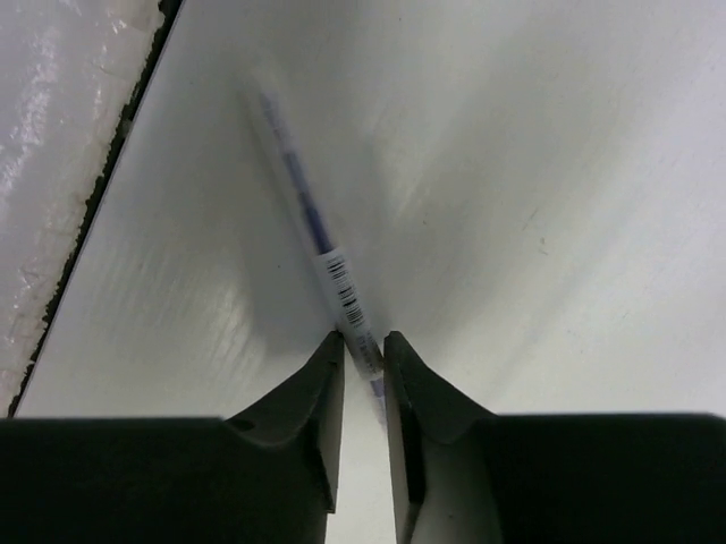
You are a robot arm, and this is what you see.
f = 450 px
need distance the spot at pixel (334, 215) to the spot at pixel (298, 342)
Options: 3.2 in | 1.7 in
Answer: 1.7 in
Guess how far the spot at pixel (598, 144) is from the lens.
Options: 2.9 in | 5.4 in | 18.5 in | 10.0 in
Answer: 5.4 in
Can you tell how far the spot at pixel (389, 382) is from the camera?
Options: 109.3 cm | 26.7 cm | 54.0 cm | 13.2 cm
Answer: 13.2 cm
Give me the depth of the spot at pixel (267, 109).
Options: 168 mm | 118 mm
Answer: 118 mm
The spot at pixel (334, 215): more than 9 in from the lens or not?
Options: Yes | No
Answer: No
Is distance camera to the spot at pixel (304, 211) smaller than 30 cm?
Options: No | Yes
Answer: Yes
